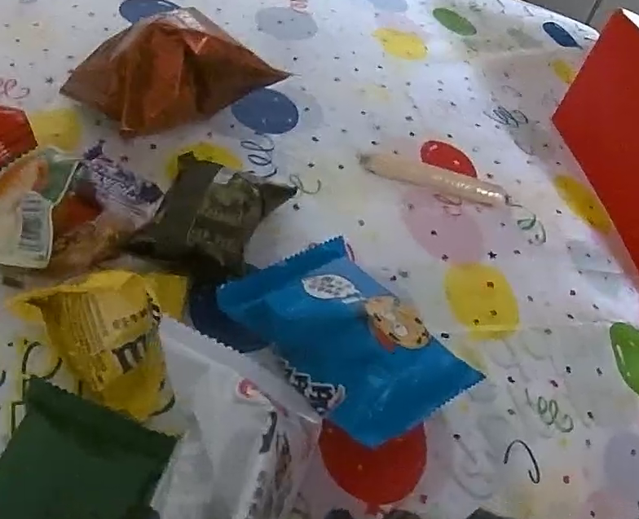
Prompt: Of the dark wrapped snack at (218, 217) and the yellow candy bag at (112, 340), which lies nearer to the camera?
(1) the yellow candy bag
(2) the dark wrapped snack
Response: (1)

Prompt: What's the camera's distance to the thin stick snack at (434, 178)?
(1) 319 millimeters
(2) 599 millimeters
Response: (1)

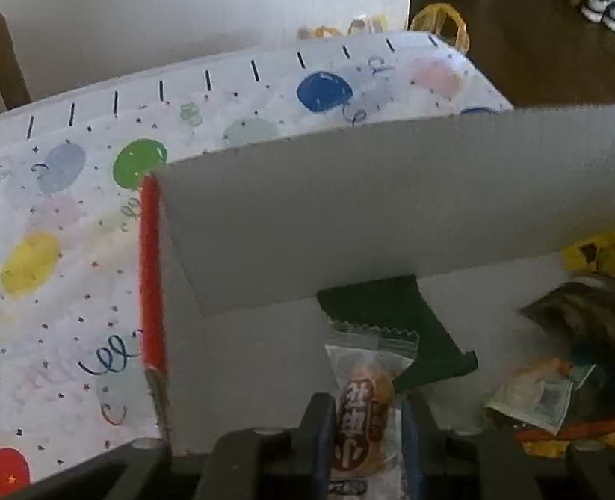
Prompt: Of the spot at (329, 4) and the balloon-print cloth at (10, 232), which lies nearer to the camera?
(1) the balloon-print cloth at (10, 232)
(2) the spot at (329, 4)
Response: (1)

Prompt: What's the camera's distance to the spot at (589, 353)?
(1) 233 millimeters
(2) 123 millimeters
Response: (1)

